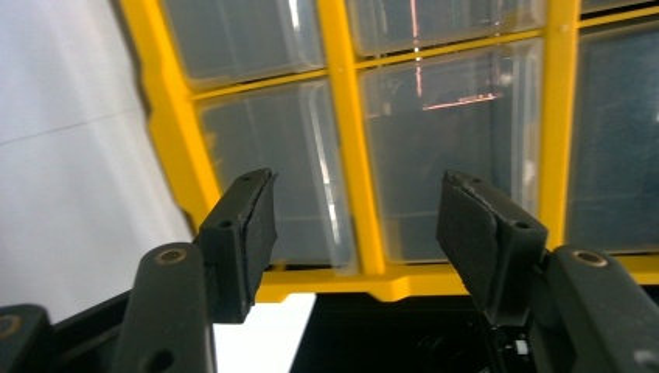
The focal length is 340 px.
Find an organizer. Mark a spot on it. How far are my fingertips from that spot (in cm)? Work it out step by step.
Where the fingertips would meet: pixel (355, 212), depth ~ 11.2 cm
Organizer: pixel (394, 25), depth ~ 15.6 cm
Ahead = object depth - fingertip depth = 15.6 - 11.2 = 4.4 cm
Right of the fingertips ~ 2.2 cm
Down from the fingertips ~ -8.3 cm
Total distance = sqrt(ahead**2 + right**2 + down**2) = sqrt(4.4**2 + 2.2**2 + (-8.3)**2) = 9.6 cm
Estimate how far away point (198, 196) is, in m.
0.197
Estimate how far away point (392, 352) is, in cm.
117.6
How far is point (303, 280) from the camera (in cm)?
21.4
